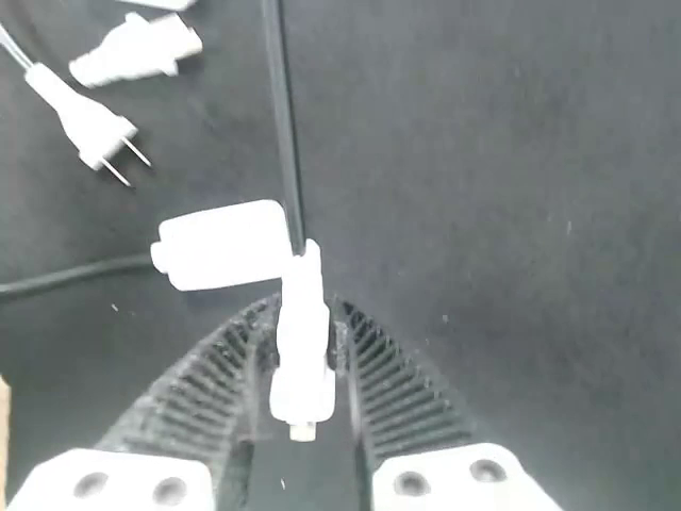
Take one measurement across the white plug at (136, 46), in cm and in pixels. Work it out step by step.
Physical size ~ 5.1 cm
Edges: (84, 54), (198, 37)
Apparent size = sqrt((198 - 84)**2 + (54 - 37)**2) = 115 px
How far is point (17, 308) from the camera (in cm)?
21.3
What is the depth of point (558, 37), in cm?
20.8
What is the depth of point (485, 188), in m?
0.212
